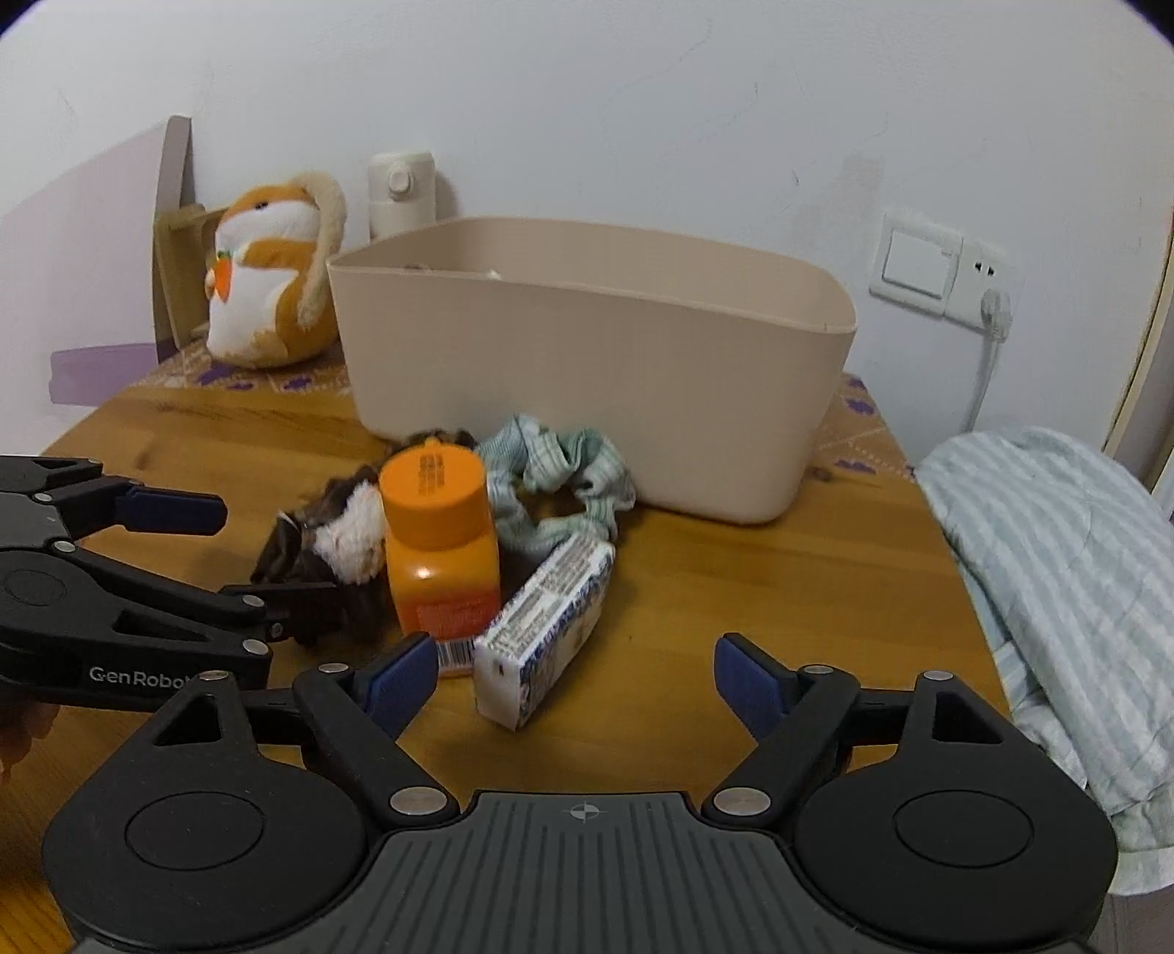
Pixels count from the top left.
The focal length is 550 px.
Which is nearer in depth, the orange bottle or the beige container? Reply in plain English. -> Checking the orange bottle against the beige container, the one with less depth is the orange bottle.
The orange bottle width (centimetres)? Reply in plain English. -> The orange bottle is approximately 3.8 cm in width.
